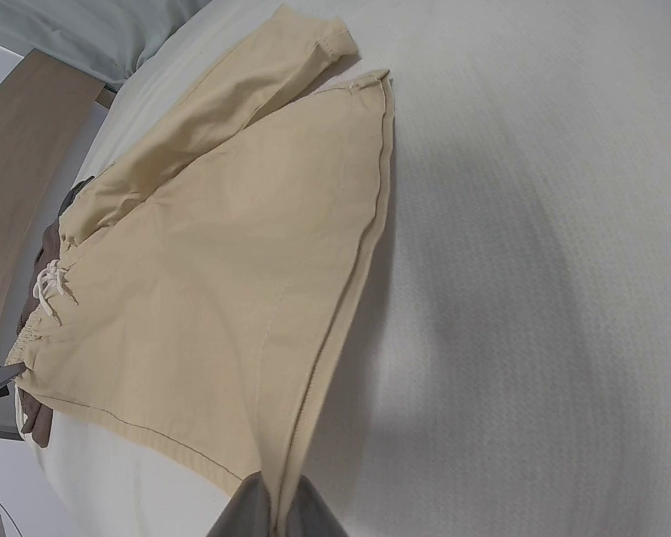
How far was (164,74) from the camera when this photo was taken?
0.56 m

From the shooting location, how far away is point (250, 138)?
18.9cm

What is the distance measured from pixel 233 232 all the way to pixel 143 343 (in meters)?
0.10

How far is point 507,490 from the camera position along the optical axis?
73mm

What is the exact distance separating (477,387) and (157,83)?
0.80 meters

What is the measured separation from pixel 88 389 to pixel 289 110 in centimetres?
29.0

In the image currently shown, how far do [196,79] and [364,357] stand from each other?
47.1 cm

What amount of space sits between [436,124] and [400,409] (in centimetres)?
13.1

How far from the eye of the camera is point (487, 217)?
0.370 ft

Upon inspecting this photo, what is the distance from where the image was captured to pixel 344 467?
99mm

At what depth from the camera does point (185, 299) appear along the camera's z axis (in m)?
0.16

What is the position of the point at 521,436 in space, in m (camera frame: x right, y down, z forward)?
(0.063, 0.050, 0.079)

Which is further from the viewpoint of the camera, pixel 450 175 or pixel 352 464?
pixel 450 175

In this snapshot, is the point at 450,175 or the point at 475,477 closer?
the point at 475,477

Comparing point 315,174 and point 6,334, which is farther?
point 6,334

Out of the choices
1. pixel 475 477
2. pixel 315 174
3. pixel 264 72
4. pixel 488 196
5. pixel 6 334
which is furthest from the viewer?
pixel 6 334

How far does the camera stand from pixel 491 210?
0.370 feet

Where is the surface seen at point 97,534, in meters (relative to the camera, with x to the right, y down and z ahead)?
(-0.219, 0.251, 0.143)

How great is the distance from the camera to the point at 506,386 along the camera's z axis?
0.287ft

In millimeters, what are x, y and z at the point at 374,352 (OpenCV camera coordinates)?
(16, 33, 114)

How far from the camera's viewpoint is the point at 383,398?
105 mm

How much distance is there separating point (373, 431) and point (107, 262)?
0.28 meters

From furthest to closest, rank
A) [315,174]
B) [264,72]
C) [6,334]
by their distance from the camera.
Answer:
[6,334], [264,72], [315,174]
